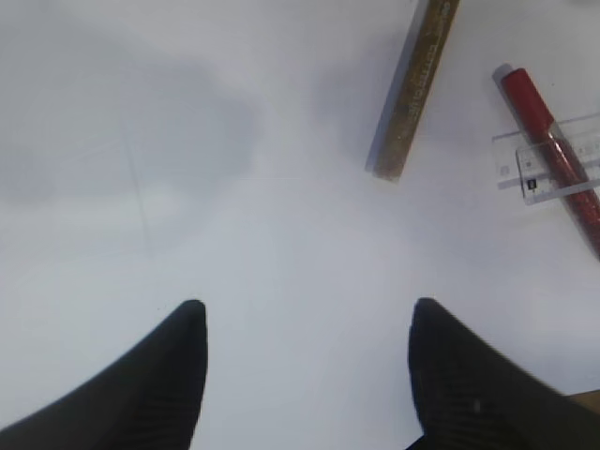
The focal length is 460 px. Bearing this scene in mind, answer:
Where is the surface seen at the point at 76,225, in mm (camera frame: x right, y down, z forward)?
(-110, 8, 228)

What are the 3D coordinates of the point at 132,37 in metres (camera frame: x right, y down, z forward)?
(-0.078, -0.080, 0.217)

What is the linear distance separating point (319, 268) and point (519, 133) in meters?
0.131

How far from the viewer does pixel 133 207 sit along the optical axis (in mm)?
231

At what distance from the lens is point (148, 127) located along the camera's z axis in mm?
225

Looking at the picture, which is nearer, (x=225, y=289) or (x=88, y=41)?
(x=88, y=41)

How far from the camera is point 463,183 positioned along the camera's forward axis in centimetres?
25.4

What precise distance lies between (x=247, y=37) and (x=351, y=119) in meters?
0.065

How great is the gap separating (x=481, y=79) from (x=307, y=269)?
137 mm

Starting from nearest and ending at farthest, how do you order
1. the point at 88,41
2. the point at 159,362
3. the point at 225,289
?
the point at 159,362, the point at 88,41, the point at 225,289

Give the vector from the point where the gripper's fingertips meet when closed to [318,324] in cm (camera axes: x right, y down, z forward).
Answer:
(0.7, 3.2, 13.5)

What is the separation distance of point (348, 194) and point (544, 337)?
0.149 m

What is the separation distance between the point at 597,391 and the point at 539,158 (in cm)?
15.7

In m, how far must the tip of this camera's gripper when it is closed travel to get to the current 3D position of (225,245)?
0.128

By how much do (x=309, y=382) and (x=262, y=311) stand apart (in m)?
0.051

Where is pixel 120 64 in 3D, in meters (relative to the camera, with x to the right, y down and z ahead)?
(-0.085, -0.068, 0.218)

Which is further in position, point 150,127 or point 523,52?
point 523,52

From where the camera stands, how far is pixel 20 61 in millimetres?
212

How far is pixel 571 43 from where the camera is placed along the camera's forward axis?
0.248m

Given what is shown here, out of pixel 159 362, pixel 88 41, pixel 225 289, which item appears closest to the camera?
pixel 159 362

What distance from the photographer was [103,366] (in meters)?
0.242

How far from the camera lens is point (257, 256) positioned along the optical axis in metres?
0.244

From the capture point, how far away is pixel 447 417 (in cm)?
9.4

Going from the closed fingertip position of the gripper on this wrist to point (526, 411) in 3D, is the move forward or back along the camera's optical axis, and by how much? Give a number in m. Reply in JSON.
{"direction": "back", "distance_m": 0.049}

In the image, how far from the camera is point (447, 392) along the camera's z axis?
0.094 m

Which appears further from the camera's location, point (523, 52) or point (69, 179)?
point (523, 52)

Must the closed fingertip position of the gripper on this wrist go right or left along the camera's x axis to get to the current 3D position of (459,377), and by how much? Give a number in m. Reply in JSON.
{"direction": "right", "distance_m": 0.028}
